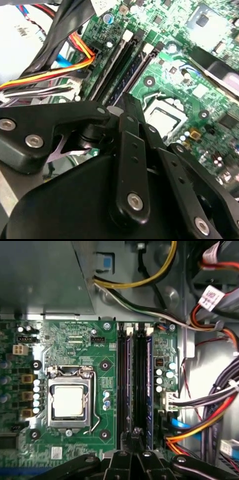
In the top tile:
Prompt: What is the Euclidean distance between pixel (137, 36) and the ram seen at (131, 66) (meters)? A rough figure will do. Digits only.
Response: 0.03

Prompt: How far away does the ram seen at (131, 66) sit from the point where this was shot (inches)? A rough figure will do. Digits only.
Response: 8

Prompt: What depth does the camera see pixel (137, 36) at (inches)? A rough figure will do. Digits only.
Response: 7

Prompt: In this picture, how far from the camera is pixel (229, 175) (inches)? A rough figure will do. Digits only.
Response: 10

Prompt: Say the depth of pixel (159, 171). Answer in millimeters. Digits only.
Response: 95

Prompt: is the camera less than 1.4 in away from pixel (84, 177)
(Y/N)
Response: N.

